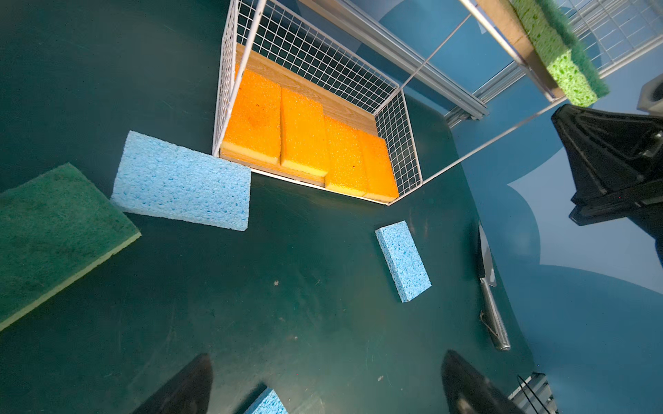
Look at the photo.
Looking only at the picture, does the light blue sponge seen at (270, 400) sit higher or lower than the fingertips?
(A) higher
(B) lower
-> B
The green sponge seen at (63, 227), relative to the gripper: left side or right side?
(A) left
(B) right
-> A
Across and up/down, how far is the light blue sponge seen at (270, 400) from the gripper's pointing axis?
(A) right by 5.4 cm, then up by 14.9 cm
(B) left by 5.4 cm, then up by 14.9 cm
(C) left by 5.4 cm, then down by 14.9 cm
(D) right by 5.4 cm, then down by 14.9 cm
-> C
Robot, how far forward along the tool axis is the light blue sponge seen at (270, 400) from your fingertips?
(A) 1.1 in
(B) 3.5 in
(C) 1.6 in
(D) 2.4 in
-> D
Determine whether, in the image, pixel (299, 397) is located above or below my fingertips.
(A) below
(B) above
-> A
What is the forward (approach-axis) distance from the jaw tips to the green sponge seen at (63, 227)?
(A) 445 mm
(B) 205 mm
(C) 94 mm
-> C
